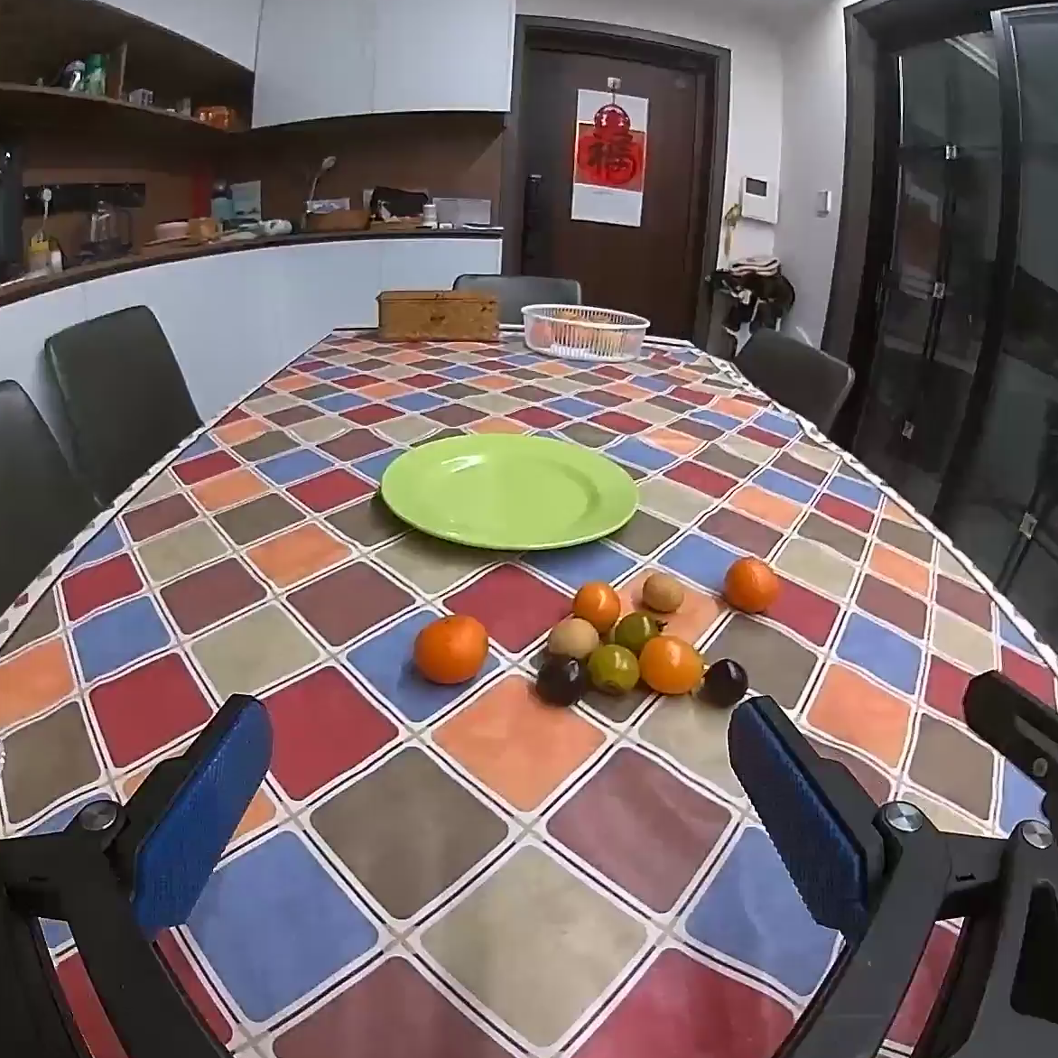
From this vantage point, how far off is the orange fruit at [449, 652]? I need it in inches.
11.2 inches
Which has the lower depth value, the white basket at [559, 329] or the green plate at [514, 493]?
the green plate
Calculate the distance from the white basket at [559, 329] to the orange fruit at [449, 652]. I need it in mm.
861 millimeters
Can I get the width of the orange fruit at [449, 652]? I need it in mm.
39 millimeters
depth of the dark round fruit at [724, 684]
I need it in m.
0.280 meters
